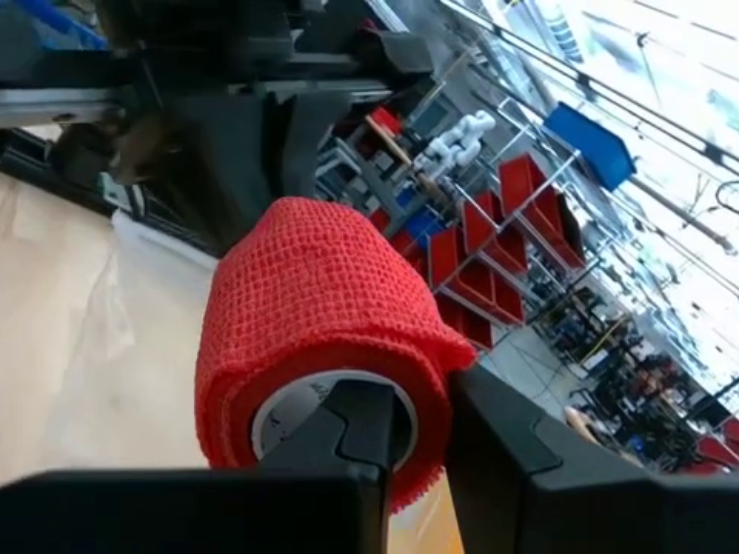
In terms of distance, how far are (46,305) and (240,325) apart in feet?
1.38

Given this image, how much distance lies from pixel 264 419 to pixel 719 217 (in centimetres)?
468.7

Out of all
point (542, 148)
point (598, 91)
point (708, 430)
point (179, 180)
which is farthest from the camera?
point (598, 91)

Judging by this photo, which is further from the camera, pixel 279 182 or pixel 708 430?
pixel 708 430

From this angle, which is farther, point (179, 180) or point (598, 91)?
point (598, 91)

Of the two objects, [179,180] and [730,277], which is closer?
[179,180]

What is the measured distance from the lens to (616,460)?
6.2 centimetres

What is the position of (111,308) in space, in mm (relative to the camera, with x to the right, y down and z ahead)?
(-249, 30, 477)

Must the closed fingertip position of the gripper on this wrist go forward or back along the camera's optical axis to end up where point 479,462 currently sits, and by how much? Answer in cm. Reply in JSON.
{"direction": "back", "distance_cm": 3.5}

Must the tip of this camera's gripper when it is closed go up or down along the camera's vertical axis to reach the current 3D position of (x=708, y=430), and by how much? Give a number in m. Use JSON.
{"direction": "down", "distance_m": 1.099}

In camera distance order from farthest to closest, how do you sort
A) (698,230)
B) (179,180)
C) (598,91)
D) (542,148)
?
1. (598,91)
2. (698,230)
3. (542,148)
4. (179,180)

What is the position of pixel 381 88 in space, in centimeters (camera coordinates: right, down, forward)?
(0.5, -7.7, 20.5)

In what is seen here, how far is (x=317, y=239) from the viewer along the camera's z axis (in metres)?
0.11

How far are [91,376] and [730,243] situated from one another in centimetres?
458.9

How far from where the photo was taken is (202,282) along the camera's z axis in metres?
0.63

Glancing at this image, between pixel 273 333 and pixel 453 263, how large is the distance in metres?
3.08

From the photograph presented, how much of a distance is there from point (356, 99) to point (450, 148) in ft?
11.14

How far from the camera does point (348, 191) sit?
3.86 m

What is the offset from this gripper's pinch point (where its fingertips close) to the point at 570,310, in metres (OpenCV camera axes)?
(1.746, 0.270, 4.243)

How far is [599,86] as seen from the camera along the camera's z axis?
4.37 m

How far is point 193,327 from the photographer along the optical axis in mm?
550

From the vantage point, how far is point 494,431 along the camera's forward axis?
0.07m

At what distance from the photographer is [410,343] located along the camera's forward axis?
8.4 centimetres

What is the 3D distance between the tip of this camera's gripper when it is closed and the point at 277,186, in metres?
0.09

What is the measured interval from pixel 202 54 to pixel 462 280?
313.1 cm

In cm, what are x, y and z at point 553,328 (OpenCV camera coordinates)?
(163.5, 45.9, 442.6)

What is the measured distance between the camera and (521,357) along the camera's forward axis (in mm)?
4417
